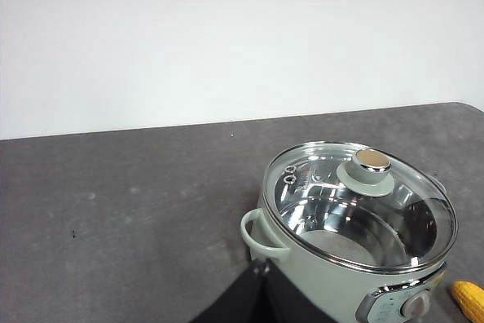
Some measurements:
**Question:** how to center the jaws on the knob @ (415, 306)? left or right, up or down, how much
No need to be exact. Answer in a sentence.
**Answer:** That's 17 cm right and 18 cm down.

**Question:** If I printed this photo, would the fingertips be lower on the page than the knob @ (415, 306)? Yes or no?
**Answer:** No.

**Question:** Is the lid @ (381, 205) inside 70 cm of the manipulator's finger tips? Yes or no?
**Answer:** yes

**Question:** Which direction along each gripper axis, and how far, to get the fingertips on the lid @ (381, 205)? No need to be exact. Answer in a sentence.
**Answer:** Shift 17 cm right, 13 cm down and 38 cm forward.

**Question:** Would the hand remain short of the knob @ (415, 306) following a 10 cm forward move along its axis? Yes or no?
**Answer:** yes

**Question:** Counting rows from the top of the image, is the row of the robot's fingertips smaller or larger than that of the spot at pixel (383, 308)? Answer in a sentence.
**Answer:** The row number is smaller for the robot's fingertips.

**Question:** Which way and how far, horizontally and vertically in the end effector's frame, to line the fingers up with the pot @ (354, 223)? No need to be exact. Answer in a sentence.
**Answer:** The sideways and vertical offset from the gripper's axis to the pot @ (354, 223) is 14 cm right and 16 cm down.

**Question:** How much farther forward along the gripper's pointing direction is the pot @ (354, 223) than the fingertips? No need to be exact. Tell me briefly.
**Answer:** 39 cm in the pointing direction.

